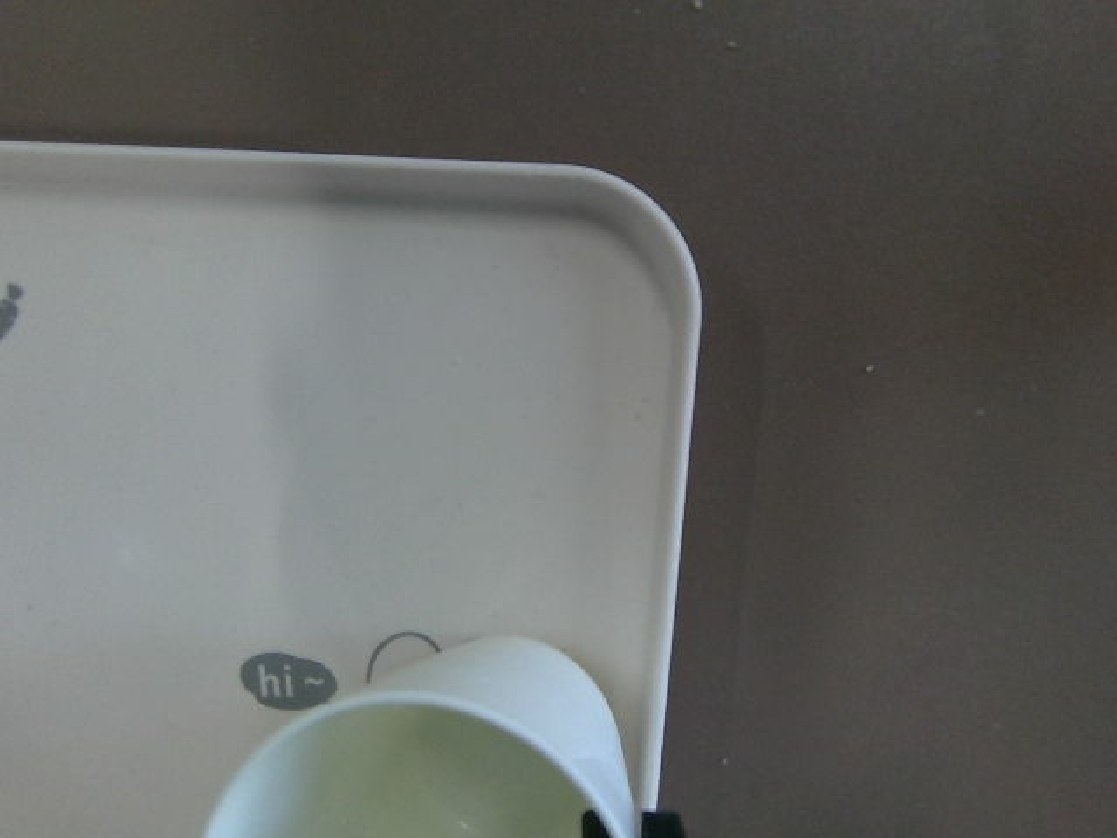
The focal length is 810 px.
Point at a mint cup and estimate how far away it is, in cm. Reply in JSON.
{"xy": [526, 741], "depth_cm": 17.6}
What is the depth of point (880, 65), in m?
0.190
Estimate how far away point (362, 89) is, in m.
0.211
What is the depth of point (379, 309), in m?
0.213
